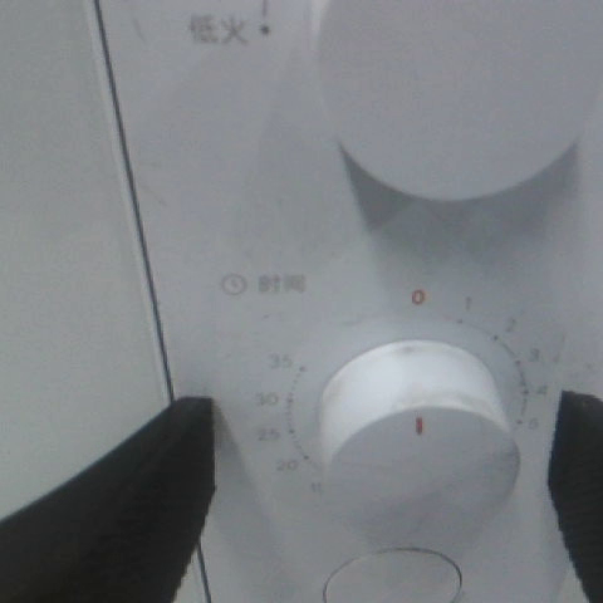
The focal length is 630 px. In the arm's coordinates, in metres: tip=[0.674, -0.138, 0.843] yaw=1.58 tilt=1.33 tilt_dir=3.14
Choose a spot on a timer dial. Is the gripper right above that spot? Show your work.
Timer dial: at (416, 434)
Spot straight below the gripper: (383, 439)
Gap right in the picture ≈ 0.005 m
Gap up in the picture ≈ -0.007 m
Picture right, in the arm's axes = (cos(yaw), sin(yaw)) = (cos(1.58), sin(1.58)) = (-0.009, 1.000)
Picture up, in the arm's axes = (-sin(yaw), cos(yaw)) = (-1.000, -0.009)
Move = gap right × picture right + gap up × picture up = 0.005 × (-0.009, 1.000) + (-0.007) × (-1.000, -0.009) = (0.007, 0.005) m
Target = tip + move = (0.674, -0.138) + (0.007, 0.005) = (0.681, -0.133) m
Length of the move = √(0.007² + 0.005²) = 0.009 m
Lined up (within 0.02 m)? 0.009 < 0.02, so yes
